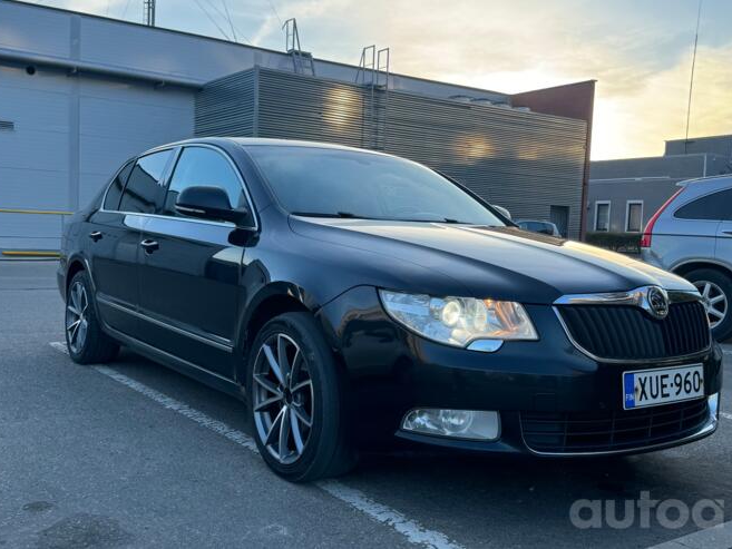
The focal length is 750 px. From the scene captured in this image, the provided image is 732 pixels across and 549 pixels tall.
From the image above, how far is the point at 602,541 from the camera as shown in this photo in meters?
2.90

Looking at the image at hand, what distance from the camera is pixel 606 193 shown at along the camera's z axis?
46290 mm

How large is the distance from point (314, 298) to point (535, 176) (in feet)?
89.8

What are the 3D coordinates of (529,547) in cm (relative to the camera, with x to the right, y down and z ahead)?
(61, 102, 282)

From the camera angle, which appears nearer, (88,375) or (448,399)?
(448,399)

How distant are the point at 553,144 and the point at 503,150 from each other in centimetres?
296

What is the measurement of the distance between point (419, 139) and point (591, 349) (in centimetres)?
2334

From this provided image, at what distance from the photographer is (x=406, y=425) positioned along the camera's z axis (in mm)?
2949

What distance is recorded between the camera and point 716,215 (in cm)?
803

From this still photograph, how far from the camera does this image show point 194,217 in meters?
4.29

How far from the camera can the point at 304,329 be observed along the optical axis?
3.26 m

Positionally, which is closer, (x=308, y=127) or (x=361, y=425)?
(x=361, y=425)

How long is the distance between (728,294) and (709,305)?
214 mm

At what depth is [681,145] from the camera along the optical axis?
54330mm

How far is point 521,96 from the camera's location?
34.5m

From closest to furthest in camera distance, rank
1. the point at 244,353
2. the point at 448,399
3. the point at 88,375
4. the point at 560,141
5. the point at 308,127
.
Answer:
the point at 448,399
the point at 244,353
the point at 88,375
the point at 308,127
the point at 560,141

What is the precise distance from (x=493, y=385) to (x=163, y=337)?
238 centimetres

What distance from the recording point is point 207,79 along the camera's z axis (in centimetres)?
2430

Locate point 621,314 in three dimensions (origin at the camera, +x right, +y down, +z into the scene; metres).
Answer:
(1.02, 0.16, 3.01)

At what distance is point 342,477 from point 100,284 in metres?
2.77

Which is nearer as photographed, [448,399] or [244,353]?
[448,399]

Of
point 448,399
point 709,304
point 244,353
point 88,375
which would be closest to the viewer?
point 448,399

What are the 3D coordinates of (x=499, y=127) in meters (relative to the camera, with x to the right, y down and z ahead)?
(4.98, -5.48, 28.08)
